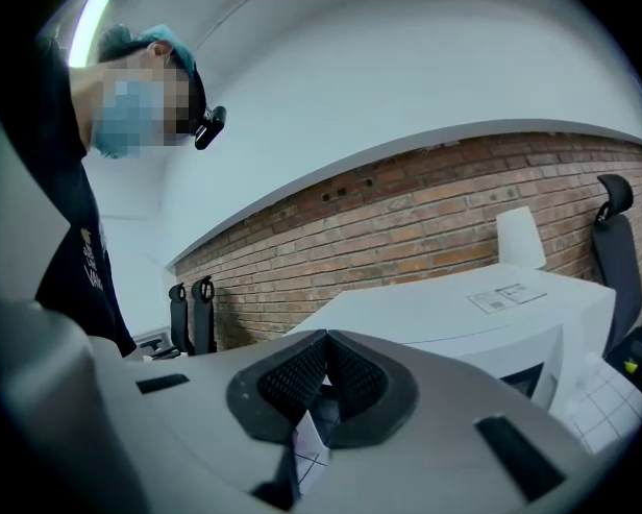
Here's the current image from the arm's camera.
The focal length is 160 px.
What distance is point <265, 204> from the camera at? Measure in centimeters. Answer in JSON. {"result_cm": 73.1}
Quick check: how far is point <286, 154> from point <297, 240>? Measure in centimeters. Answer in JSON. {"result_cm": 38.2}
How far is point <286, 154> from me, looking through this camera? Measure in centimeters. Answer in JSON. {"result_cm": 57.3}
